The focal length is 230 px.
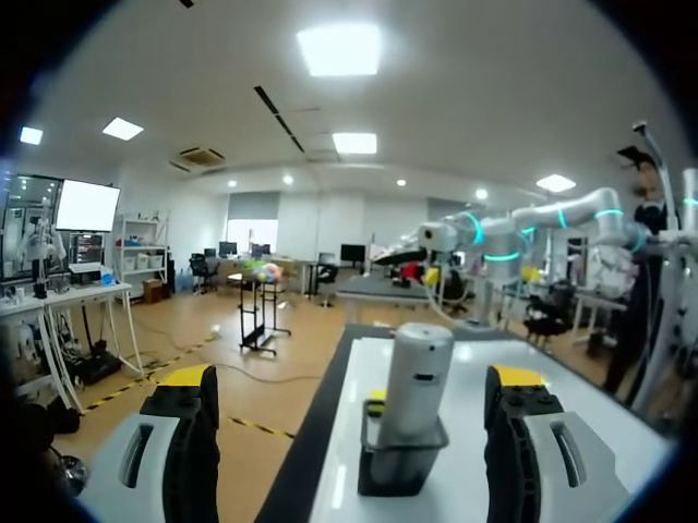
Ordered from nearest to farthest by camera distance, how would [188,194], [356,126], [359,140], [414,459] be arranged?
1. [414,459]
2. [356,126]
3. [359,140]
4. [188,194]

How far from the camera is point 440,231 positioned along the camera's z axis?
50.6 cm

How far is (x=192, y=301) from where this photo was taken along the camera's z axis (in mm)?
3427

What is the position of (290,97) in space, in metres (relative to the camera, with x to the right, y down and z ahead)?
(-0.677, -1.829, 1.882)

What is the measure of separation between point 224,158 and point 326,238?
264.5 centimetres

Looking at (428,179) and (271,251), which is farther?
(271,251)

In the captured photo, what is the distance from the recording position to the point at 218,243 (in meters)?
5.081

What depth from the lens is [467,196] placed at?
14.650 ft

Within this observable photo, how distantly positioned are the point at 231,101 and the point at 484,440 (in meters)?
3.023

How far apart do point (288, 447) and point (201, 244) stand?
5181mm

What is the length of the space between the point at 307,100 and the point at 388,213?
3.047 metres

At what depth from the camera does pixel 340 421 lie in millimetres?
301

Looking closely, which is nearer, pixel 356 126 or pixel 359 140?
pixel 356 126

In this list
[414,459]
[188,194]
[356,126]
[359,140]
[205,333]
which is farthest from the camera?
[188,194]

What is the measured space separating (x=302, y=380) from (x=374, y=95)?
2784 millimetres

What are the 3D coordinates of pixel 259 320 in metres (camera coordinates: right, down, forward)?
(-1.247, 0.669, 2.791)

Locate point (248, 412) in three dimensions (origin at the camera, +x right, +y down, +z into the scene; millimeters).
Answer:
(-684, 918, 1165)

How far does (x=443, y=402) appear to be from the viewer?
0.349m

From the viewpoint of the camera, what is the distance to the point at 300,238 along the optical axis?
4.857m

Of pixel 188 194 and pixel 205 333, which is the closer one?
pixel 205 333

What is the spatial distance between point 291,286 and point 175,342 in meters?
3.116

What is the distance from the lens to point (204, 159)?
123.69 inches

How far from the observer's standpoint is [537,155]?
224.8 cm
